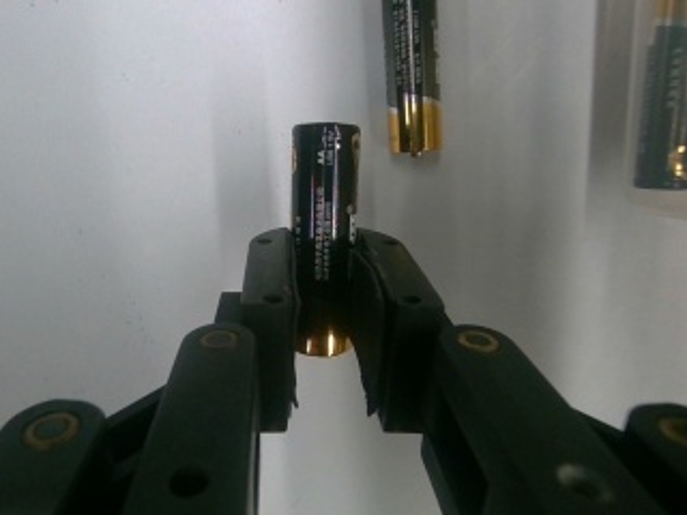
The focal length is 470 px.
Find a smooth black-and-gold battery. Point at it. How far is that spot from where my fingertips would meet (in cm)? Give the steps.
Where the fingertips would meet: at (321, 284), depth ≈ 11.2 cm
Smooth black-and-gold battery: at (411, 95), depth ≈ 12.1 cm
Ahead = object depth - fingertip depth = 12.1 - 11.2 = 0.9 cm
Right of the fingertips ≈ 2.4 cm
Down from the fingertips ≈ -4.9 cm
Distance = sqrt(ahead^2 + right^2 + down^2) = sqrt(0.9^2 + 2.4^2 + (-4.9)^2) = 5.5 cm
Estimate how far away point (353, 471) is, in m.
0.16
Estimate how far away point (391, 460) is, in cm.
16.1
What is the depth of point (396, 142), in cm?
12.5
